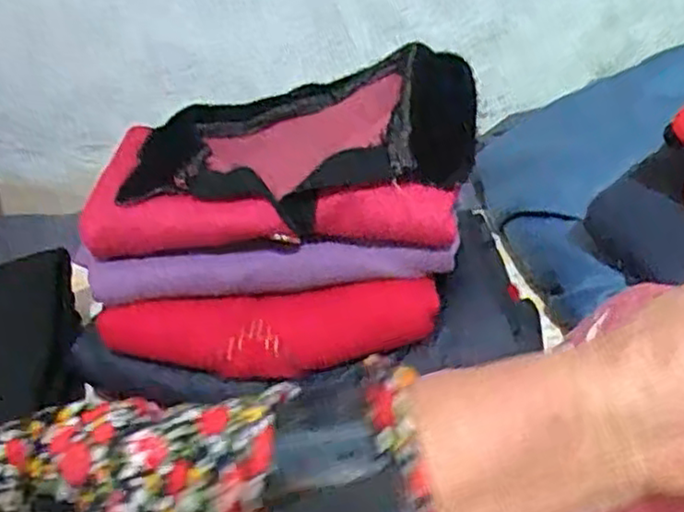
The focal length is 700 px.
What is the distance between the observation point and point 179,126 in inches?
24.98

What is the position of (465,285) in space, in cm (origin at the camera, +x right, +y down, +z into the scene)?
(12.4, 2.9, 70.4)

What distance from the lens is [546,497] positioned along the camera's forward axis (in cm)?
23.5

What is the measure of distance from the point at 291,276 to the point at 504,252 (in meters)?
0.30

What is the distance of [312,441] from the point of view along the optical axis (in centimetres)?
24.0

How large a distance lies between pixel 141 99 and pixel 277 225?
680 millimetres

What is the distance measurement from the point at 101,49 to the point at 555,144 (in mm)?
622

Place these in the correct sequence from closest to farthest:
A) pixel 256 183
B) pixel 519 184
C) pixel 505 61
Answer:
1. pixel 256 183
2. pixel 519 184
3. pixel 505 61

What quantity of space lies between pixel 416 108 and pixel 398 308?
0.15 m

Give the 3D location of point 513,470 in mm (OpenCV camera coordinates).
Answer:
(58, 72, 237)

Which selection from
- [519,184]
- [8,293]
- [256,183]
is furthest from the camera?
[519,184]

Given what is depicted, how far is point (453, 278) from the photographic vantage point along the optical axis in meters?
0.71

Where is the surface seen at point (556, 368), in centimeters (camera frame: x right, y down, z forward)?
(7.4, 3.9, 24.3)

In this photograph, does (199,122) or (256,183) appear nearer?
(256,183)

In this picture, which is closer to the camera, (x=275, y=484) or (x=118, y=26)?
(x=275, y=484)

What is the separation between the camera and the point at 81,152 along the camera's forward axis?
109.6 centimetres

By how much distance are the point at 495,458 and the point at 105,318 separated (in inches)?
16.13

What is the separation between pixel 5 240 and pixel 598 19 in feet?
3.01

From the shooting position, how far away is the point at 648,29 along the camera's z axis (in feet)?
3.48

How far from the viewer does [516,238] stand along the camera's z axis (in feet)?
2.47

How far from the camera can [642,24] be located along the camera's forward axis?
3.460ft

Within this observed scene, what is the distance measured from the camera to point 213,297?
0.56m

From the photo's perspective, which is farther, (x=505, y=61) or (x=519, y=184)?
(x=505, y=61)
